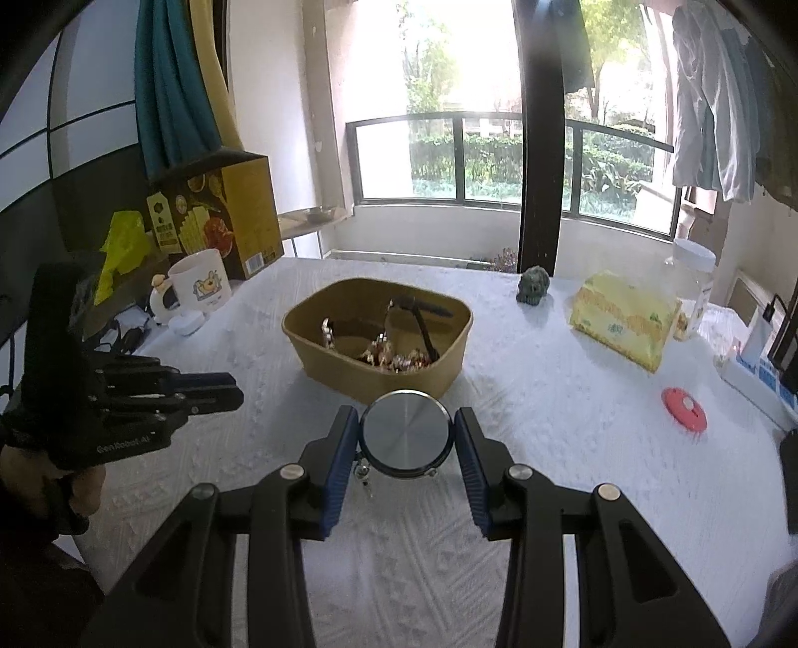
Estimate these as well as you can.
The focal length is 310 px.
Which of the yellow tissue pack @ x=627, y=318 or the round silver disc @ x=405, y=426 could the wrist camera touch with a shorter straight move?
The round silver disc.
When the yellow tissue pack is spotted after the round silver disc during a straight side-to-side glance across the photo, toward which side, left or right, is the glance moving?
Right.
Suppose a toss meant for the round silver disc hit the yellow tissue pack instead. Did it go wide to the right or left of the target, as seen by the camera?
Right.
